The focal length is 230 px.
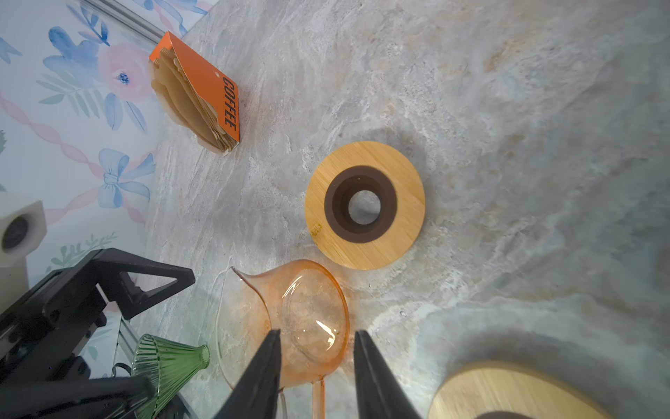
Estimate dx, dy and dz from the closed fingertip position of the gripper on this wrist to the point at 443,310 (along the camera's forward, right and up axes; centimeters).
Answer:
(8.0, 9.5, -2.0)

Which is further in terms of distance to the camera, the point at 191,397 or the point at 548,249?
the point at 191,397

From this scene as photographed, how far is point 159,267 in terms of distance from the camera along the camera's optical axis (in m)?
0.22

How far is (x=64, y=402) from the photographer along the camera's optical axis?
12.1 centimetres

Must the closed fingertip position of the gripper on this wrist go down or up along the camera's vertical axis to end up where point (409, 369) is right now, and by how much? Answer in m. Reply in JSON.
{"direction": "down", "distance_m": 0.067}

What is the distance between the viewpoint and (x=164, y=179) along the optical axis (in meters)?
0.57

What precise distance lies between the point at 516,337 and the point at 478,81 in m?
0.17

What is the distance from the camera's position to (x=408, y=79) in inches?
8.42

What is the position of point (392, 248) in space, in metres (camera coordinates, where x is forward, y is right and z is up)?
(0.182, 0.058, -0.029)

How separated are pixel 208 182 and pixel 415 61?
0.37 meters

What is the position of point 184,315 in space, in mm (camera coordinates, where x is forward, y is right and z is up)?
(422, -239, -177)

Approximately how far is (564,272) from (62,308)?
1.104 feet

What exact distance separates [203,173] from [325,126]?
0.28m

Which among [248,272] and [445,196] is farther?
[248,272]

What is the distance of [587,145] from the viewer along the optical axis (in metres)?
0.14

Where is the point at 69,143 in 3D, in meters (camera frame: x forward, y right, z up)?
(0.554, -0.585, 0.147)

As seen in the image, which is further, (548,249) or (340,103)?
(340,103)

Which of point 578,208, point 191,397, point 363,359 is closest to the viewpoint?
point 363,359

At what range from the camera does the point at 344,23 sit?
27.0 cm

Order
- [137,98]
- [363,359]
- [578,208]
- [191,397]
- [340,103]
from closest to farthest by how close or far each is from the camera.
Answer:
1. [363,359]
2. [578,208]
3. [340,103]
4. [191,397]
5. [137,98]

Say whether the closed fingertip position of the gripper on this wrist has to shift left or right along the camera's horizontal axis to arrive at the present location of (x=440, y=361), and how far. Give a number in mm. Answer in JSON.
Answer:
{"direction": "right", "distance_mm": 91}

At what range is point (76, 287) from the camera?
18.6 centimetres

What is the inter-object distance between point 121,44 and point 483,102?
0.85 meters

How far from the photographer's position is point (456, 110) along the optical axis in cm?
18.6

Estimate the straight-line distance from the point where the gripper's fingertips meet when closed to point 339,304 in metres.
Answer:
0.13

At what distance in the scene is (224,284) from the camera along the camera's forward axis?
340 millimetres

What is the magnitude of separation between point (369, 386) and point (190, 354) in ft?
1.19
